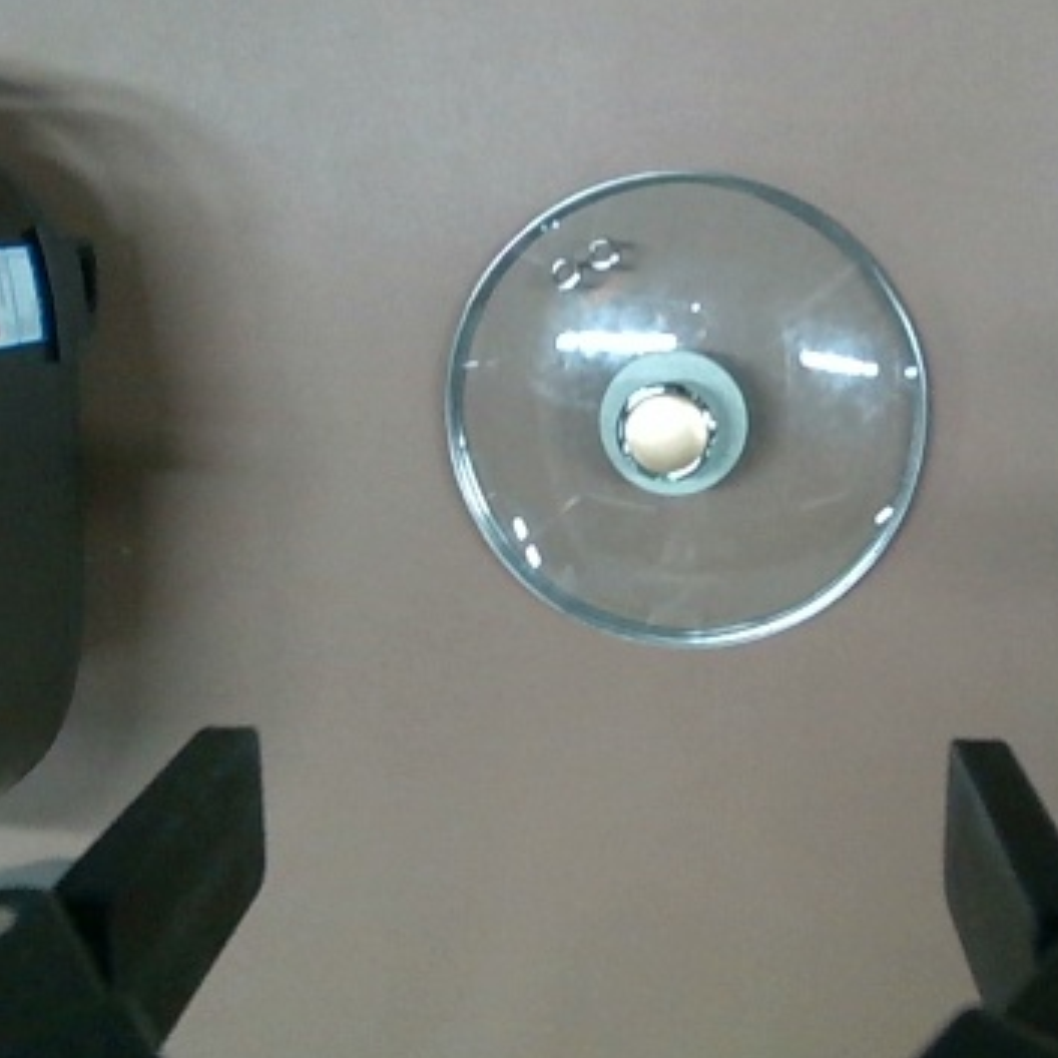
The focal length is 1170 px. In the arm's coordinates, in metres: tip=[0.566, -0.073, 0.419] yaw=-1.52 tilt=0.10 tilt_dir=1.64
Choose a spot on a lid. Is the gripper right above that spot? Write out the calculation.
Lid: at (686, 407)
Going straight down, the gripper lands at: (740, 419)
Gap right in the image ≈ -0.024 m
Gap up in the image ≈ 0.008 m
Image right, in the arm's axes = (cos(yaw), sin(yaw)) = (cos(-1.52), sin(-1.52)) = (0.051, -0.999)
Image up, in the arm's axes = (-sin(yaw), cos(yaw)) = (0.999, 0.051)
Move = gap right × image right + gap up × image up = -0.024 × (0.051, -0.999) + 0.008 × (0.999, 0.051) = (0.007, 0.024) m
Target = tip + move = (0.566, -0.073) + (0.007, 0.024) = (0.573, -0.049) m
Length of the move = √(0.007² + 0.024²) = 0.025 m
Lined up (within 0.02 m)? 0.025 ≥ 0.02, so no
